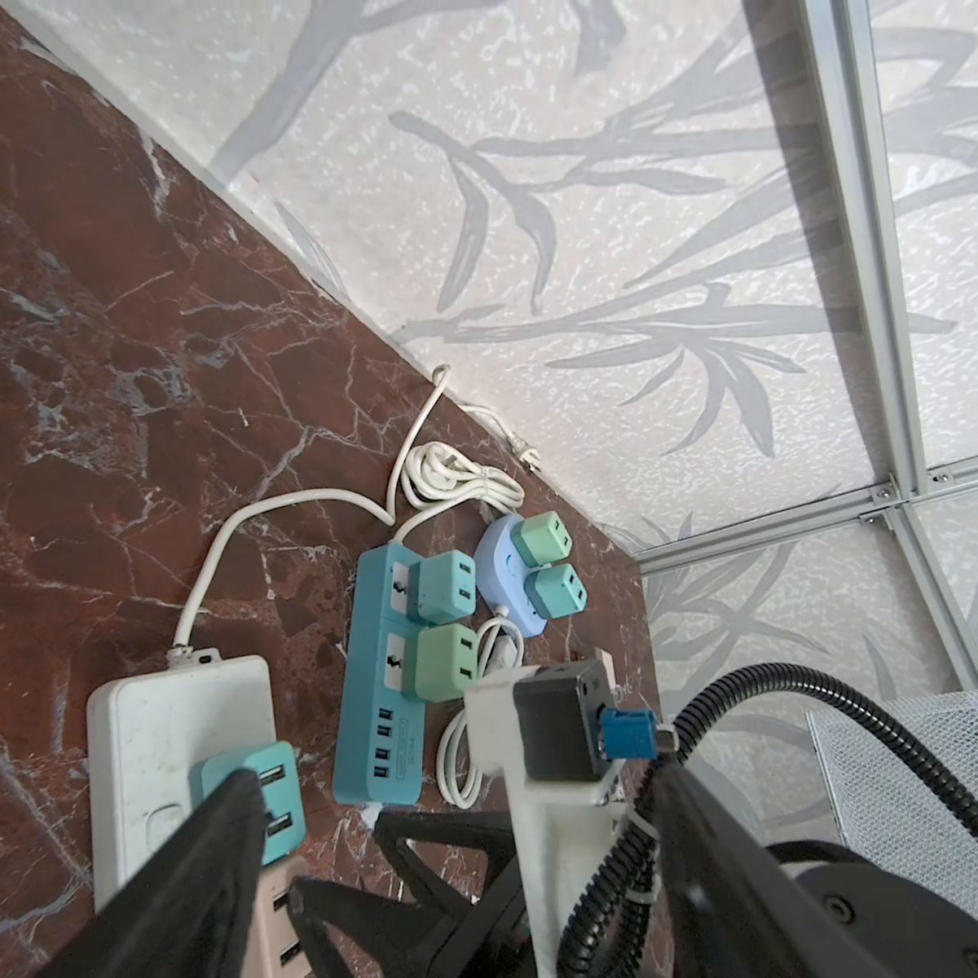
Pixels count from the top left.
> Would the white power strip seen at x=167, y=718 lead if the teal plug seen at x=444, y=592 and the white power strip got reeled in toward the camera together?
Yes
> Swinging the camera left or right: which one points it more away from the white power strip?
Right
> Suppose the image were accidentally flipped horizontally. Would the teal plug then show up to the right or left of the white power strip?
Left
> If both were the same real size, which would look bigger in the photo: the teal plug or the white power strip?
The white power strip
